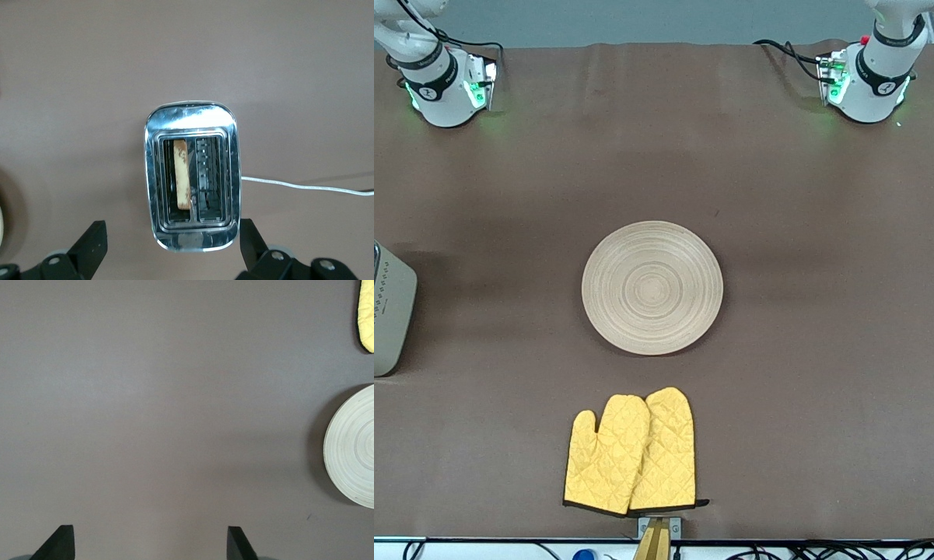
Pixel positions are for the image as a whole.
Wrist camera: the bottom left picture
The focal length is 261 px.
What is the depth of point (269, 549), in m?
0.681
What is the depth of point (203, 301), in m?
0.594
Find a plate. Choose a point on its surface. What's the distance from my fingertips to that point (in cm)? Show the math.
Where the fingertips would meet: pixel (150, 541), depth ≈ 16.4 cm
Plate: pixel (355, 447), depth ≈ 61.2 cm
Ahead = object depth - fingertip depth = 61.2 - 16.4 = 44.8 cm
Right of the fingertips ≈ 45.9 cm
Down from the fingertips ≈ -5.2 cm
Straight-line distance = √(ahead² + right² + down²) = √(44.8² + 45.9² + (-5.2)²) = 64.3 cm
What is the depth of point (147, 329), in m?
0.609
